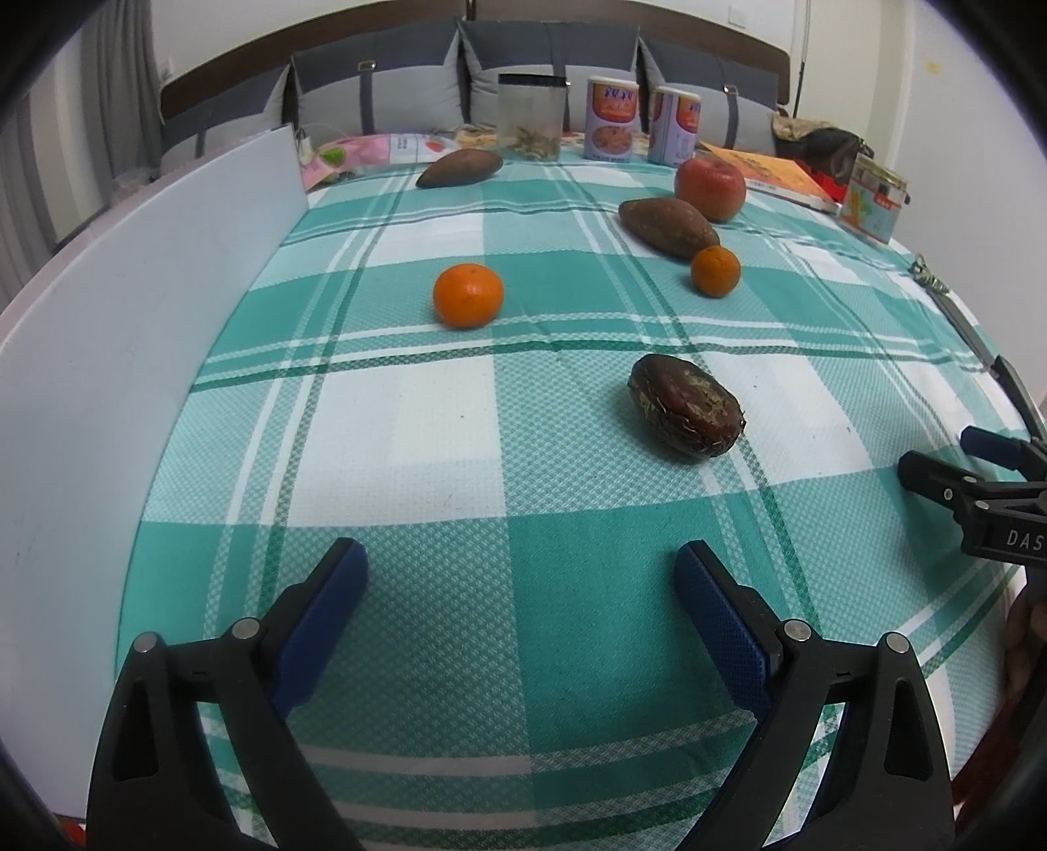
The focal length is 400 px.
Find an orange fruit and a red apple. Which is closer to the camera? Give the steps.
Orange fruit: at (466, 294), depth ≈ 17.1 cm
Red apple: at (710, 184), depth ≈ 27.0 cm
Compare the depths: 17.1 < 27.0
Closer: orange fruit
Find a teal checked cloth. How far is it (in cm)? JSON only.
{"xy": [521, 687], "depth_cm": 9.1}
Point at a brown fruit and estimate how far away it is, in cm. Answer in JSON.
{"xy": [671, 226], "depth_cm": 22.3}
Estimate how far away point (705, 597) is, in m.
0.089
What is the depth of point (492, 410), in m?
0.151
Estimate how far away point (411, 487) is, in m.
0.130
